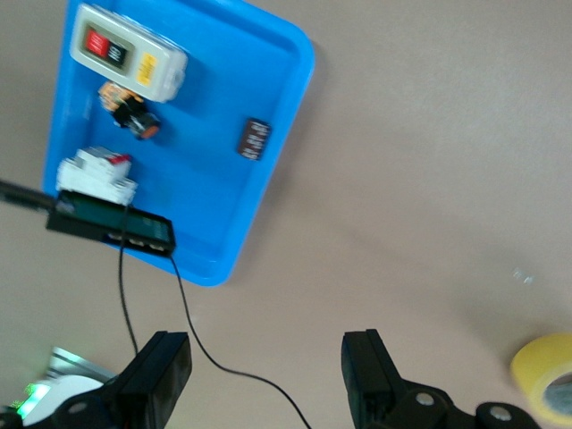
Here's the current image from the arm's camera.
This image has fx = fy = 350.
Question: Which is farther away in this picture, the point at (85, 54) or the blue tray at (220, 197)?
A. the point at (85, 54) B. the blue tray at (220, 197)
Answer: B. the blue tray at (220, 197)

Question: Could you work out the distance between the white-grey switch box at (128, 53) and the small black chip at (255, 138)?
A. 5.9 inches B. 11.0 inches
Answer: A. 5.9 inches

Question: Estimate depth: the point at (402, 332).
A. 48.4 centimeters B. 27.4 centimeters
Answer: A. 48.4 centimeters

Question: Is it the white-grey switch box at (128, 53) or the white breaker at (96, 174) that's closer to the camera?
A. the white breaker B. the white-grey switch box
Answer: B. the white-grey switch box

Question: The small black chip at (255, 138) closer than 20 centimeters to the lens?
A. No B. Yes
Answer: A. No

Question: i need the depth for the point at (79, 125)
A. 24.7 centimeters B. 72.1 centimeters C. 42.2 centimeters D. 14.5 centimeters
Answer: C. 42.2 centimeters

